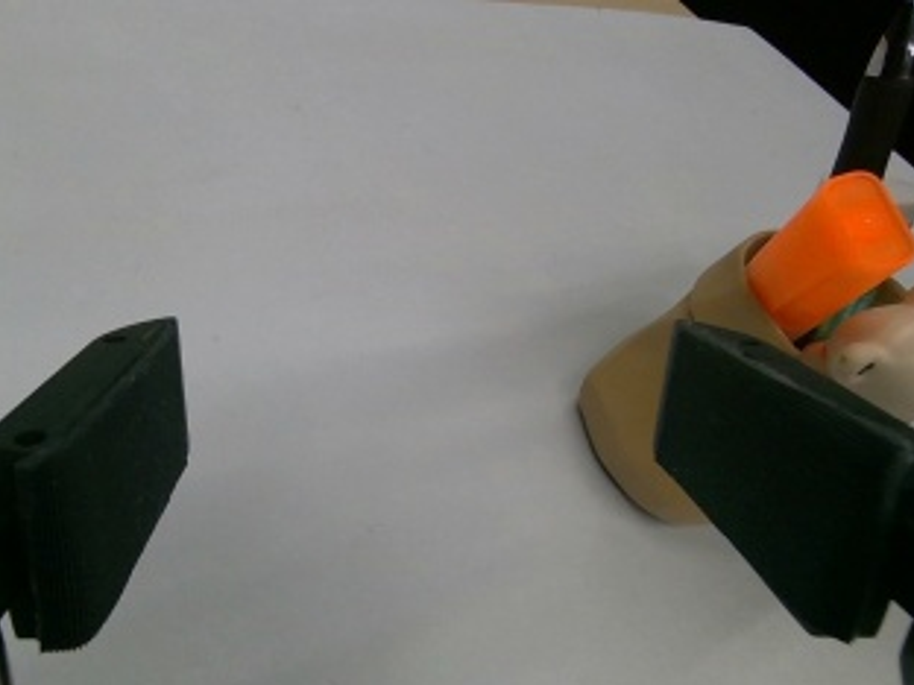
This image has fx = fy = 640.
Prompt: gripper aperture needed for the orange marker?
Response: Just about 2 cm.

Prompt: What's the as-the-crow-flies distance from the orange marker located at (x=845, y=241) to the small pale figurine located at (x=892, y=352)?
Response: 3 cm or so.

